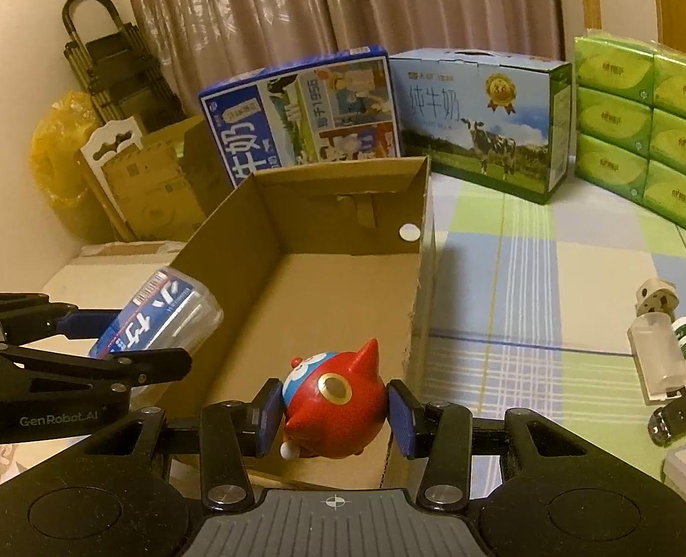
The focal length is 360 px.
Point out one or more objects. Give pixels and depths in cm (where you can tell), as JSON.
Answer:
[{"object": "box", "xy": [331, 303], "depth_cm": 41.3}, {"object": "clear plastic container", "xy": [659, 356]}]

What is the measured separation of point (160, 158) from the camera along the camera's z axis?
3.432ft

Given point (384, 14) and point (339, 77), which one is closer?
point (339, 77)

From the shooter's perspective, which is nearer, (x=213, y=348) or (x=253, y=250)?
(x=213, y=348)

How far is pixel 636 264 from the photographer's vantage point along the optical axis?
357 mm

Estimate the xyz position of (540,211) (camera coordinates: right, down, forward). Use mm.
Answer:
(282, -99, 471)

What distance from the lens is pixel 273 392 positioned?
118 mm

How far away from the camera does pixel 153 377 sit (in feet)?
0.517

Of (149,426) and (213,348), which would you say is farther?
(213,348)

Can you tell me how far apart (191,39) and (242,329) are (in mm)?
1708

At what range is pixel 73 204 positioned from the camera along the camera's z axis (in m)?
1.206

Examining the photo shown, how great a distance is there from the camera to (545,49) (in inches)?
41.29

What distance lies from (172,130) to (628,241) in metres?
1.380

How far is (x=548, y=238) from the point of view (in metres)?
0.427

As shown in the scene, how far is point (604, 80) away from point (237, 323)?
0.606m

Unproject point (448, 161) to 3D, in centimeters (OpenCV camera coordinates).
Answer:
(17.2, -19.2, 56.6)

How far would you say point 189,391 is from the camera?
31.4cm

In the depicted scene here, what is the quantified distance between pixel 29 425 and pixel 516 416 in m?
0.152
